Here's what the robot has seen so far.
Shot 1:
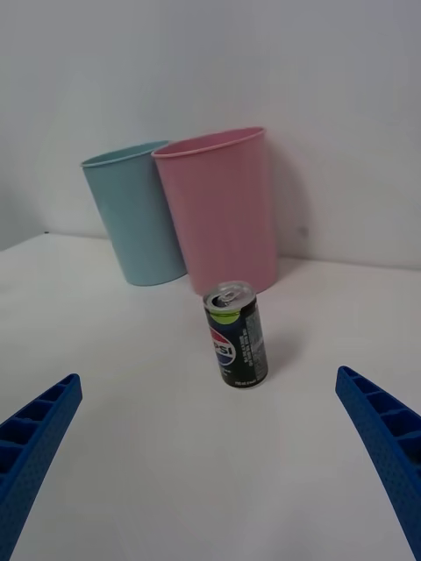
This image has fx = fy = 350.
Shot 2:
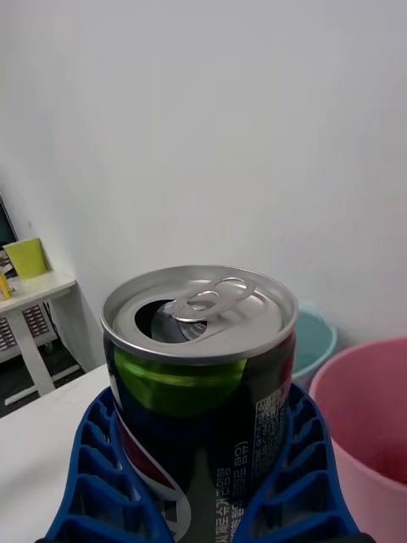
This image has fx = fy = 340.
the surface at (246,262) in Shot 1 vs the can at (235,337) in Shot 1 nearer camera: can at (235,337) in Shot 1
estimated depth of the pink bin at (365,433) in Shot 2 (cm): 31
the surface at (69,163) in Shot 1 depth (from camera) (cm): 85
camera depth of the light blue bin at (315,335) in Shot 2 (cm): 38
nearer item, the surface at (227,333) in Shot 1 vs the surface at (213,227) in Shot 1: surface at (227,333) in Shot 1
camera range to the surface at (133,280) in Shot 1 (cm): 63
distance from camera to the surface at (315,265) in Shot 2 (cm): 38
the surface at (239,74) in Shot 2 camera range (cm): 37
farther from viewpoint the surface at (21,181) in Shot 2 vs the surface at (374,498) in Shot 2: surface at (21,181) in Shot 2
